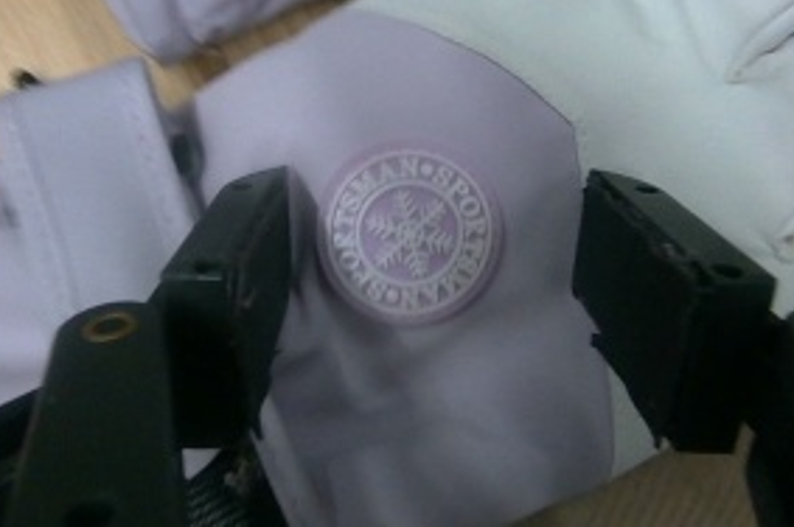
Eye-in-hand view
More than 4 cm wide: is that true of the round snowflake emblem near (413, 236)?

nope

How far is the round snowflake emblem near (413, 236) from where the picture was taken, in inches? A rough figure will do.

about 4 in

